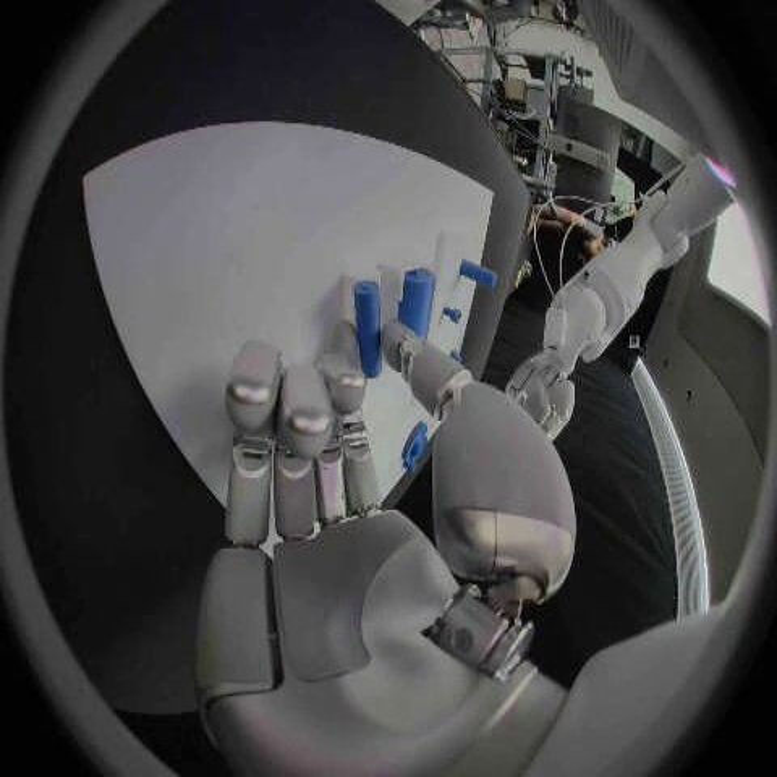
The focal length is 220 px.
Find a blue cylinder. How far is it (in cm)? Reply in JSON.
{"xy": [420, 284], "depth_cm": 13.7}
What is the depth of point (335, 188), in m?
0.09
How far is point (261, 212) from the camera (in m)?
0.07
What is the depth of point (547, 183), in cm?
75.0
